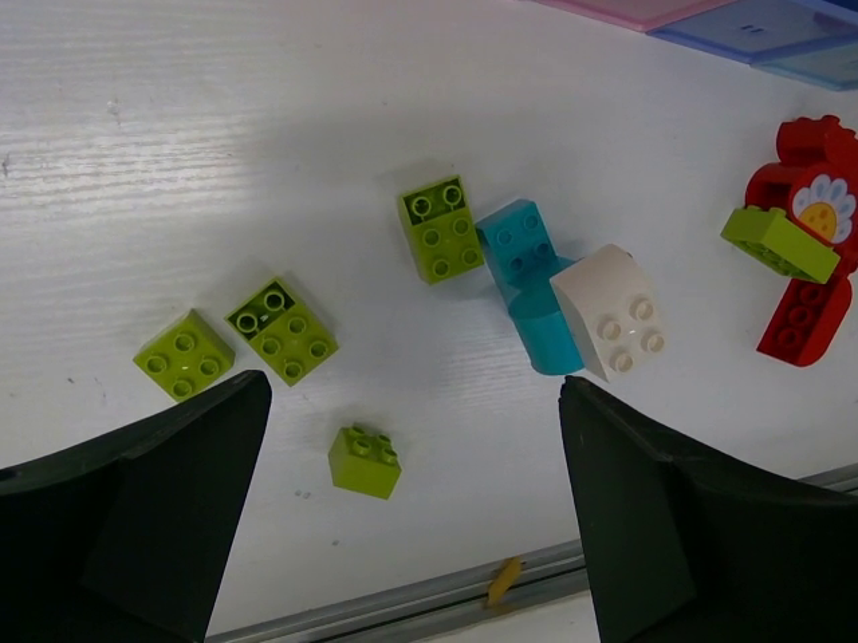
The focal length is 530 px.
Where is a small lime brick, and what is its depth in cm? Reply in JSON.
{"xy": [185, 358], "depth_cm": 24.2}
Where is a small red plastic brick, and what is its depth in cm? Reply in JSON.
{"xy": [811, 311], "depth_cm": 34.1}
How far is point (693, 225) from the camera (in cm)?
32.3
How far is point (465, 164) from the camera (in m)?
0.273
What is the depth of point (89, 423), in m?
0.257
